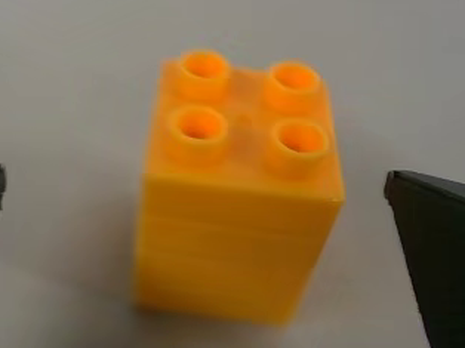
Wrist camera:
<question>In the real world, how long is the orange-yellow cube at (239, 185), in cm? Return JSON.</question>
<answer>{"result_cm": 5.3}</answer>
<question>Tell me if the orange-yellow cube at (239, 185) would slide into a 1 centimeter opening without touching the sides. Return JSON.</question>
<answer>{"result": false}</answer>
